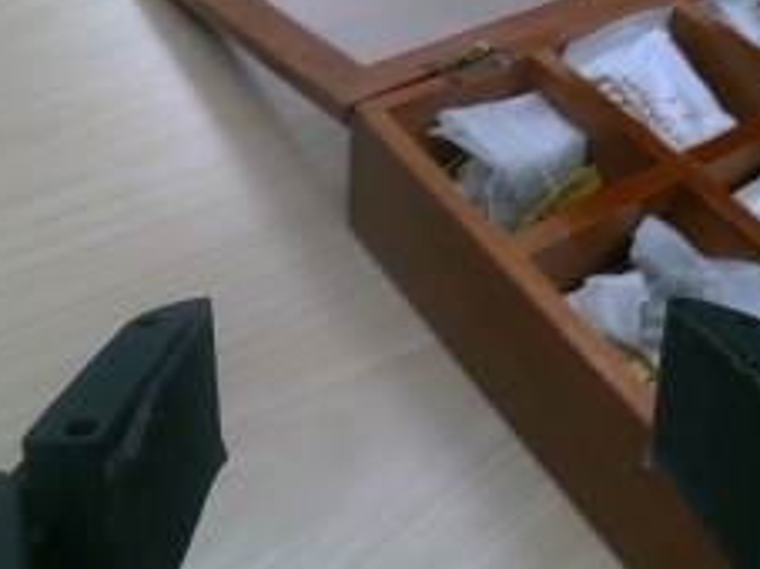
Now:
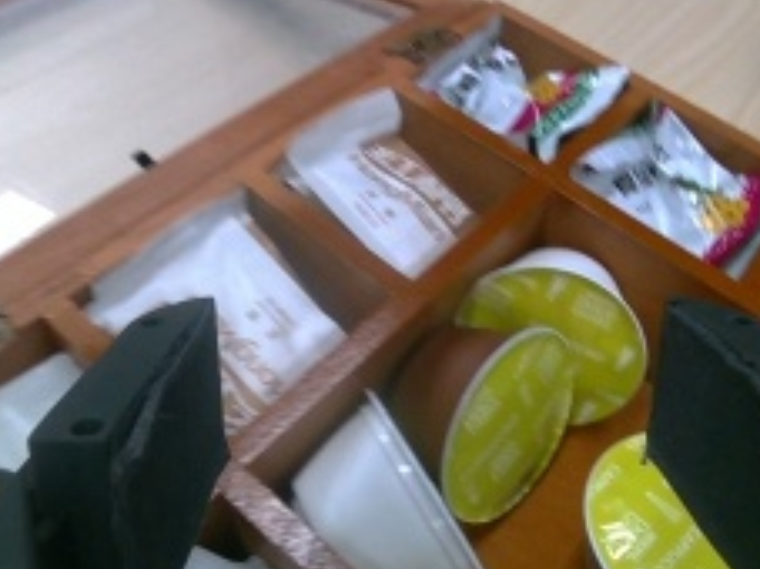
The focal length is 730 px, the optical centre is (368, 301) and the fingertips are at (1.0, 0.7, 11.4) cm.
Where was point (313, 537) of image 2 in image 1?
[757, 219]
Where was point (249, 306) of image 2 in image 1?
[668, 94]
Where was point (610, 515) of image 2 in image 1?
out of view
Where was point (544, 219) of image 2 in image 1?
out of view
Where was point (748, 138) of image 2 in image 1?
out of view
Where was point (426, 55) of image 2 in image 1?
out of view
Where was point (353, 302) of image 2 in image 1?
[750, 108]
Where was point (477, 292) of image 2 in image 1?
out of view
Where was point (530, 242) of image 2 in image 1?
out of view
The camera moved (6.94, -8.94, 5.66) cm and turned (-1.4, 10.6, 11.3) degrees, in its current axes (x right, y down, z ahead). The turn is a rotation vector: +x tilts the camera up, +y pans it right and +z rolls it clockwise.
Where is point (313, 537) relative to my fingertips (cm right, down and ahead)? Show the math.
In image 1: (757, 219)
Lens distortion: small
Corrected for the turn = (757, 219) rotated by (1.4, -10.6, -11.3) degrees = (576, 151)
Shift in y = 151 - 537 = -386 px
Pixels from centre = 151 - 301 = -150 px
Depth = (focal length × move down - pixels from centre × move ahead) / shift = (730 × (-8.94) - (-150) × 5.66) / (-386) = (-6526.2 - (-849)) / (-386) = -5677.2 / (-386) = 14.7 cm
Right of the camera = (x - centre x) × depth / focal length = (313 - 368) × 14.7 / 730 = -1.1 cm
Down from the camera = (y - centre y) × depth / focal length = (537 - 301) × 14.7 / 730 = 4.8 cm
Offset = (right, down, depth) - fingertips = (-1.1, 4.8, 14.7) - (1.0, 0.7, 11.4) = (-2.1, 4.1, 3.3) cm
Between the fingers? no
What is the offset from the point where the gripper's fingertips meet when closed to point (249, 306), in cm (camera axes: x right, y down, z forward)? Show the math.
In image 1: (668, 94)
Lens distortion: small
Corrected for the turn = (668, 94) rotated by (1.4, -10.6, -11.3) degrees = (477, 46)
Shift in y = 46 - 306 = -260 px
Pixels from centre = 46 - 301 = -255 px
Depth = (focal length × move down - pixels from centre × move ahead) / shift = (730 × (-8.94) - (-255) × 5.66) / (-260) = (-6526.2 - (-1443.3)) / (-260) = -5082.9 / (-260) = 19.5 cm
Right of the camera = (x - centre x) × depth / focal length = (249 - 368) × 19.5 / 730 = -3.2 cm
Down from the camera = (y - centre y) × depth / focal length = (306 - 301) × 19.5 / 730 = 0.1 cm
Offset = (right, down, depth) - fingertips = (-3.2, 0.1, 19.5) - (1.0, 0.7, 11.4) = (-4.2, -0.6, 8.1) cm
Between the fingers? no
